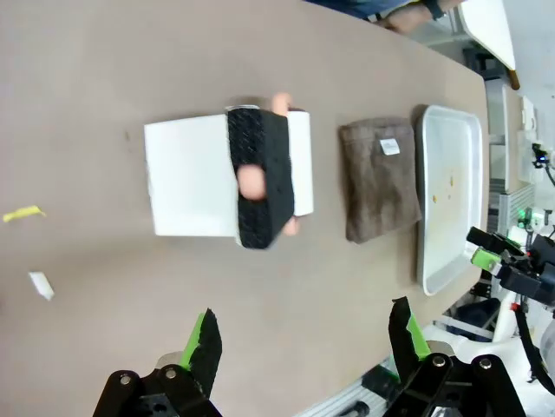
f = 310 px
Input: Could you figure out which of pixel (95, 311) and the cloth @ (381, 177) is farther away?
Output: The cloth @ (381, 177).
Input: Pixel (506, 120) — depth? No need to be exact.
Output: 134 cm.
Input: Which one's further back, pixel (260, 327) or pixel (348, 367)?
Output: Pixel (348, 367).
